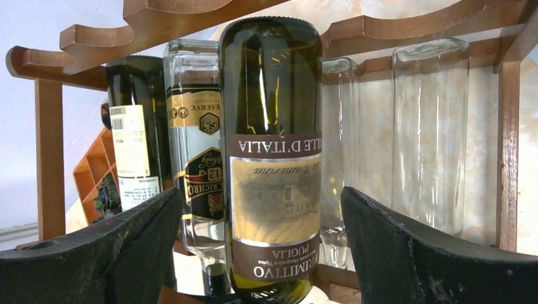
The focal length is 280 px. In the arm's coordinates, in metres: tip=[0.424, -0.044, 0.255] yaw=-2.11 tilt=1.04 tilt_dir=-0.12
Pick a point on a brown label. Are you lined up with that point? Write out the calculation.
Brown label: at (292, 145)
Going straight down, the gripper lands at: (290, 187)
Offset right in the image ≈ 0.003 m
Offset up in the image ≈ 0.026 m
Image right, in the arm's axes = (cos(yaw), sin(yaw)) = (cos(-2.11), sin(-2.11)) = (-0.513, -0.858)
Image up, in the arm's axes = (-sin(yaw), cos(yaw)) = (0.858, -0.513)
Move = offset right × image right + offset up × image up = 0.003 × (-0.513, -0.858) + 0.026 × (0.858, -0.513) = (0.021, -0.016) m
Goal = tip + move = (0.424, -0.044) + (0.021, -0.016) = (0.445, -0.060) m
Distance to move = √(0.021² + (-0.016)²) = 0.026 m
Lined up (within 0.02 m)? 0.026 ≥ 0.02, so no
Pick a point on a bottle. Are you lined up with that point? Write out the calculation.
Bottle: at (269, 52)
Going straight down, the gripper lands at: (290, 187)
Offset right in the image ≈ -0.004 m
Offset up in the image ≈ 0.083 m
Image right, in the arm's axes = (cos(yaw), sin(yaw)) = (cos(-2.11), sin(-2.11)) = (-0.513, -0.858)
Image up, in the arm's axes = (-sin(yaw), cos(yaw)) = (0.858, -0.513)
Move = offset right × image right + offset up × image up = -0.004 × (-0.513, -0.858) + 0.083 × (0.858, -0.513) = (0.073, -0.039) m
Goal = tip + move = (0.424, -0.044) + (0.073, -0.039) = (0.497, -0.083) m
Distance to move = √(0.073² + (-0.039)²) = 0.083 m
Lined up (within 0.02 m)? 0.083 ≥ 0.02, so no
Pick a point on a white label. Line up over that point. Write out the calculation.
White label: at (125, 114)
Going straight down, the gripper lands at: (290, 187)
Offset right in the image ≈ -0.201 m
Offset up in the image ≈ 0.066 m
Image right, in the arm's axes = (cos(yaw), sin(yaw)) = (cos(-2.11), sin(-2.11)) = (-0.513, -0.858)
Image up, in the arm's axes = (-sin(yaw), cos(yaw)) = (0.858, -0.513)
Move = offset right × image right + offset up × image up = -0.201 × (-0.513, -0.858) + 0.066 × (0.858, -0.513) = (0.160, 0.139) m
Goal = tip + move = (0.424, -0.044) + (0.160, 0.139) = (0.584, 0.095) m
Distance to move = √(0.160² + 0.139²) = 0.212 m
Lined up to begin with (within 0.02 m)? 0.212 ≥ 0.02, so no
